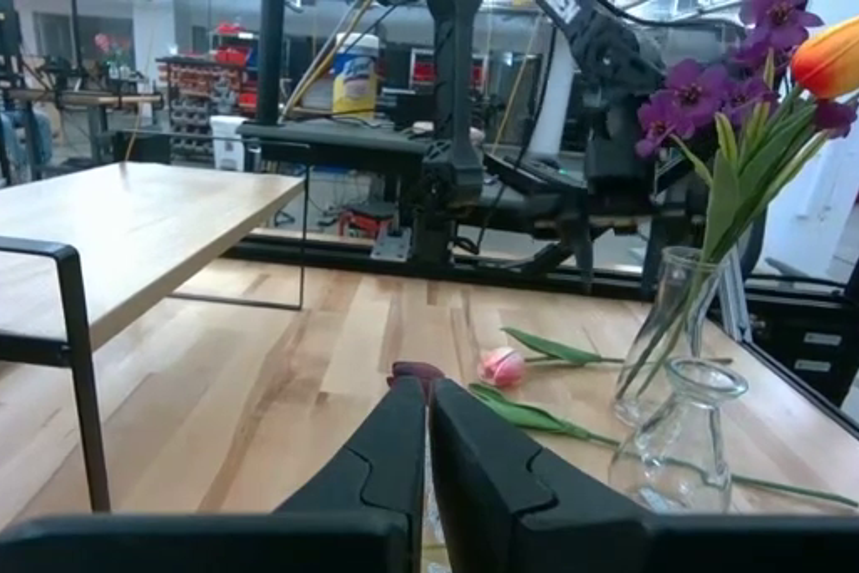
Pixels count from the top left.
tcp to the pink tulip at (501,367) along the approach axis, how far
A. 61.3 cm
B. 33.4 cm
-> B
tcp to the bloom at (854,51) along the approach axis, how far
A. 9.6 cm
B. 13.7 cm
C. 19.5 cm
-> C
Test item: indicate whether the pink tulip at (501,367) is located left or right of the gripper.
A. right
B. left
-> A
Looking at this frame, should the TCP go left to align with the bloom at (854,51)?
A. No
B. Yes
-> A
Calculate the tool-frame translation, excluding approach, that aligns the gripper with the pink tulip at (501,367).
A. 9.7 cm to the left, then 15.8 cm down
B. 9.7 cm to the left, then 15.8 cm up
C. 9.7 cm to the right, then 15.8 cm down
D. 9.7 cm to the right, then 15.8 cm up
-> C
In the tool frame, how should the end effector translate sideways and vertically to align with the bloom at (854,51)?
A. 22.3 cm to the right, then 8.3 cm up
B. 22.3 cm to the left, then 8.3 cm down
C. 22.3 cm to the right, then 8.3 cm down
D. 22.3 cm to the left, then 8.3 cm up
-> A
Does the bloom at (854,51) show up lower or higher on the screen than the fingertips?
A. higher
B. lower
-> A
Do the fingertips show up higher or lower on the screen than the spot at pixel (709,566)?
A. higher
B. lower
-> A
